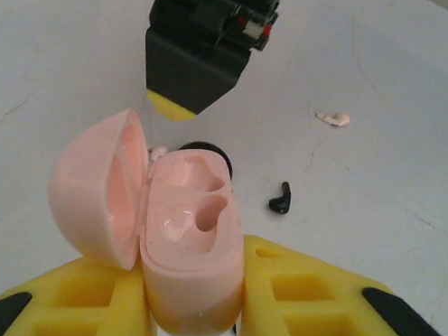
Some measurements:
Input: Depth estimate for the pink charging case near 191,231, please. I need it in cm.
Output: 7.4
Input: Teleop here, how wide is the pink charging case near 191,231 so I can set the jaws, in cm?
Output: 4.5
